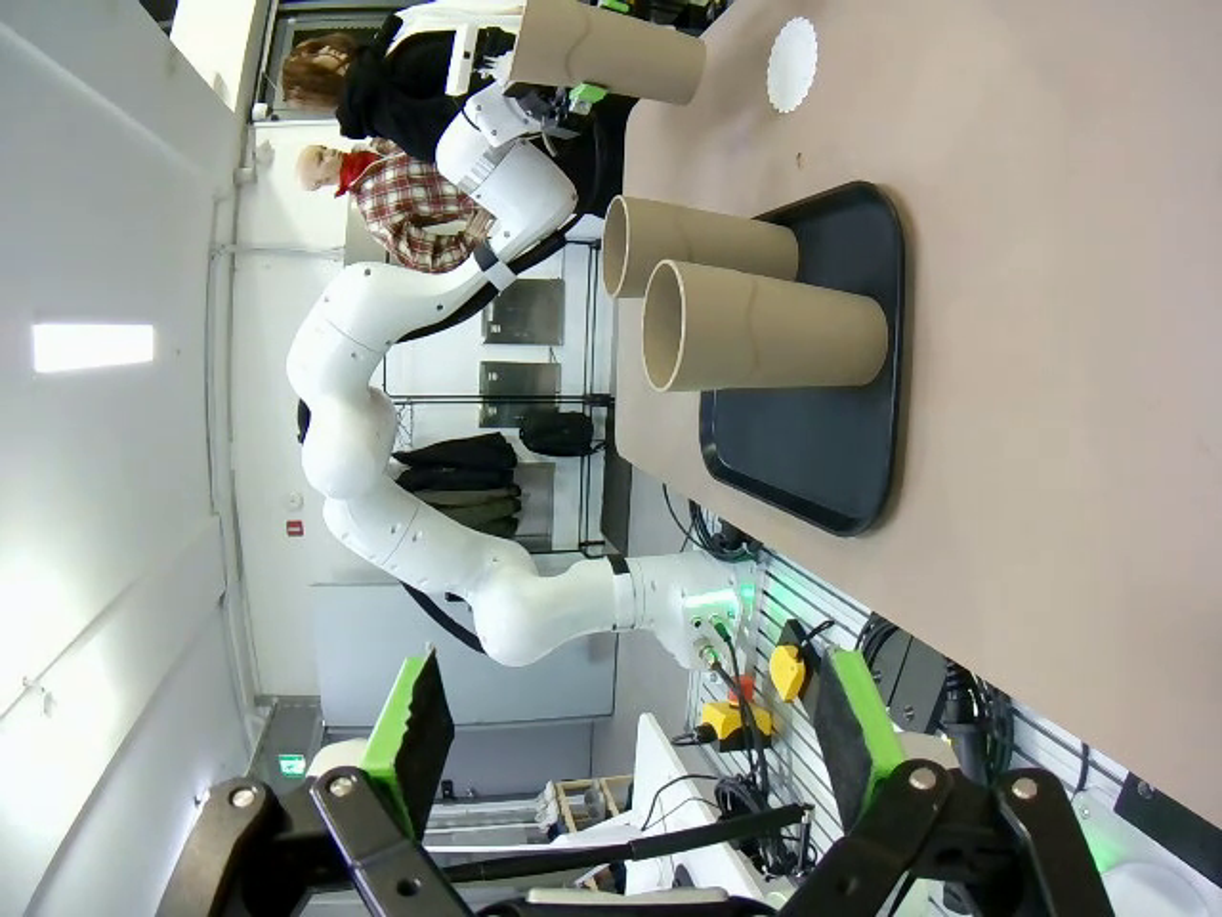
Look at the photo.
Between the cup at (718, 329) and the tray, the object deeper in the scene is the tray.
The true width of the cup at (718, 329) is 0.072 meters.
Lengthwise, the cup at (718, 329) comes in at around 0.172 meters.
